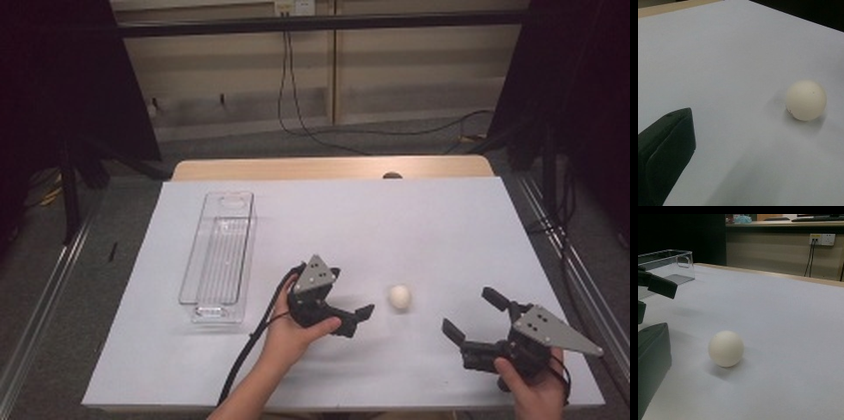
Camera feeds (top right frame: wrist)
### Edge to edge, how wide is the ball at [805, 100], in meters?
About 0.04 meters

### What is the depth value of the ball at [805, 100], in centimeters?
About 16 centimeters

